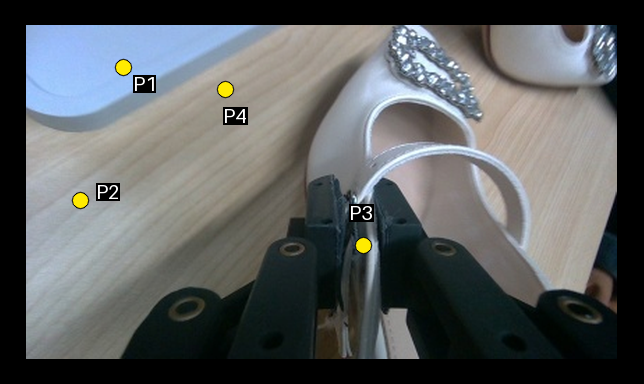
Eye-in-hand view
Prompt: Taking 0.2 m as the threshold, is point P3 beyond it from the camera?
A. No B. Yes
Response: A

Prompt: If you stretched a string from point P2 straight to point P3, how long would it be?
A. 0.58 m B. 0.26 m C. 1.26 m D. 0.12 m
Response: D

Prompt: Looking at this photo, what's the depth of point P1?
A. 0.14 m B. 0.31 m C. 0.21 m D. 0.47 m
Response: A

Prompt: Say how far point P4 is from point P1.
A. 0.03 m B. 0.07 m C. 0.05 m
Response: C

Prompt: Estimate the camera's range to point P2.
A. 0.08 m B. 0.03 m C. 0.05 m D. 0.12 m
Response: D

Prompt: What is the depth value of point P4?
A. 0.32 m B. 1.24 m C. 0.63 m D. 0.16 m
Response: D

